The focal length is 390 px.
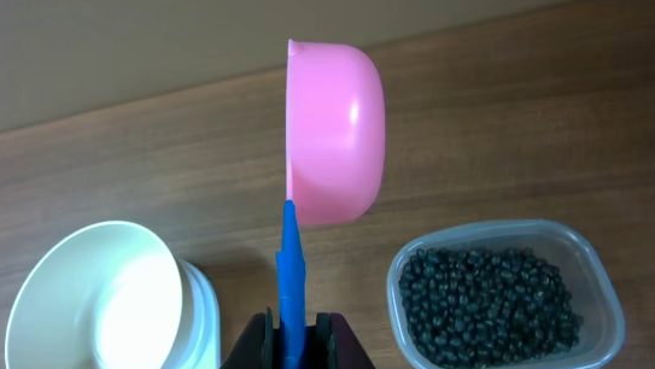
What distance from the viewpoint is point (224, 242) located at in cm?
43.9

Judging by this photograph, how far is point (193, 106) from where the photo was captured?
53.3 cm

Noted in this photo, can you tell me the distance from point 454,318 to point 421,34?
1.215 feet

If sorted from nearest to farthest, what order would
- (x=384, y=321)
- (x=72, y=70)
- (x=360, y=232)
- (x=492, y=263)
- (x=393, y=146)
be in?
1. (x=492, y=263)
2. (x=384, y=321)
3. (x=360, y=232)
4. (x=393, y=146)
5. (x=72, y=70)

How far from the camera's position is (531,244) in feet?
1.141

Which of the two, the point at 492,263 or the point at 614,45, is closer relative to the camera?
the point at 492,263

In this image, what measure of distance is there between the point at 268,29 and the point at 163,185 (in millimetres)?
237

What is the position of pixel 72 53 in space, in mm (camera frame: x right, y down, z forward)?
(-322, -166, 472)

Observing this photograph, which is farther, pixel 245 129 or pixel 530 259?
pixel 245 129

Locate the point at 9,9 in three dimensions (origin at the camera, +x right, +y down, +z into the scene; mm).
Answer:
(-354, -196, 409)

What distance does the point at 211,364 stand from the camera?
363 mm

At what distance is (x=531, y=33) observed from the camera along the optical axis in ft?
1.643

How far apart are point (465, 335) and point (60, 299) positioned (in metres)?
0.369

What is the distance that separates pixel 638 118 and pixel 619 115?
1.7 cm

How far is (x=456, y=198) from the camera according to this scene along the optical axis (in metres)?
0.423

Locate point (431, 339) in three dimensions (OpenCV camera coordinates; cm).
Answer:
(8.0, 12.0, 30.6)

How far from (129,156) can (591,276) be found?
1.718ft

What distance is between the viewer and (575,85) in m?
0.460

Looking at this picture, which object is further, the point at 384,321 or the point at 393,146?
the point at 393,146

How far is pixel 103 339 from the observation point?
0.369 meters

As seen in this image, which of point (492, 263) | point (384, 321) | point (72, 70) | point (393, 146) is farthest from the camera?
point (72, 70)

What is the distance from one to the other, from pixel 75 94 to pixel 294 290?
590mm

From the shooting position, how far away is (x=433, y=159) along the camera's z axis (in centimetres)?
44.6
